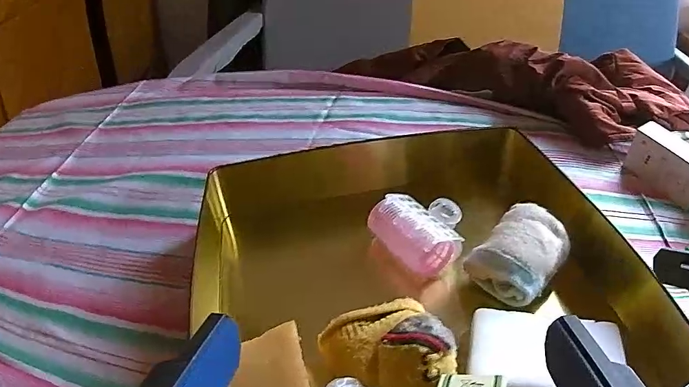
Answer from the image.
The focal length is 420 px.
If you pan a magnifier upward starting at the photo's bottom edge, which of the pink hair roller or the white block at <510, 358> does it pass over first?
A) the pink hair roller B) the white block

B) the white block

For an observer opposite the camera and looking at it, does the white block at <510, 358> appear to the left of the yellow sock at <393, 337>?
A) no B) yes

B) yes

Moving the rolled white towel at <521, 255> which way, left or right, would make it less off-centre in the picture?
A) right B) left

B) left

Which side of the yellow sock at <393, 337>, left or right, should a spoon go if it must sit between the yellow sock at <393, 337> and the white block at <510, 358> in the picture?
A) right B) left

A) right

